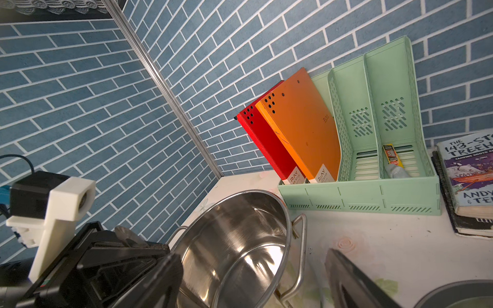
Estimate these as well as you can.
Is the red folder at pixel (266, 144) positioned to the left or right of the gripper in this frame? Horizontally, the red folder at pixel (266, 144) is offset from the gripper to the right.
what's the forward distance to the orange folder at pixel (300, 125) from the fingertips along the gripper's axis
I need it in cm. The remaining forward travel before the fingers are even with the orange folder at pixel (300, 125) is 35.6cm.
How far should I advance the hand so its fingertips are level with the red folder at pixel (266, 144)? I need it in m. Projected onto the approach axis, the distance from the fingertips to the red folder at pixel (266, 144) comes to 0.351m.
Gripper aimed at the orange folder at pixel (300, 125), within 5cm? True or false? false
